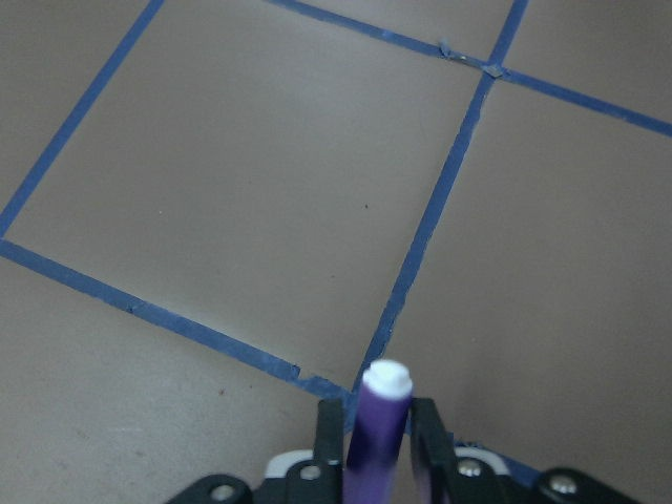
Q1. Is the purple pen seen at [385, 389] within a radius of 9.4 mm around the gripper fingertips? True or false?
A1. false

